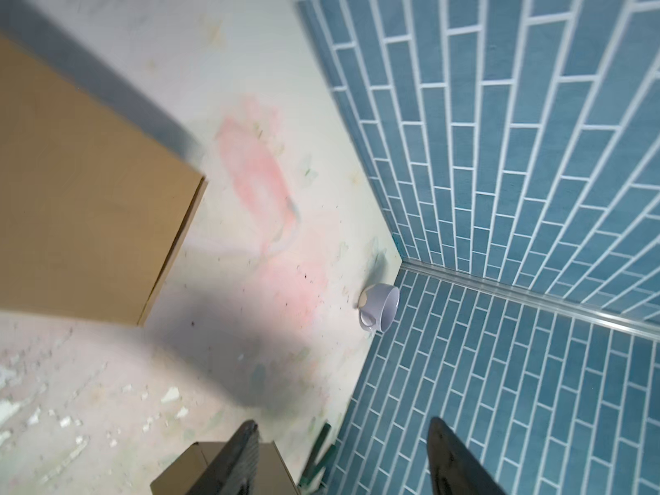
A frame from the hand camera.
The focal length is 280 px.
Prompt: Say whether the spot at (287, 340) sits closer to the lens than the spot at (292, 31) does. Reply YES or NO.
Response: NO

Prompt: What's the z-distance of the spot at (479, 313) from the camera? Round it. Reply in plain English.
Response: About 0.85 m from the camera.

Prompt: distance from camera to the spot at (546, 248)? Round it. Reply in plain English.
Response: Roughly 0.60 m from the viewpoint.

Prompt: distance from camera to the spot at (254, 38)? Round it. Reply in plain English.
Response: Roughly 0.34 m.

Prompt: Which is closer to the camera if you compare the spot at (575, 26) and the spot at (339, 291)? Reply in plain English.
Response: The spot at (575, 26) is nearer the lens.

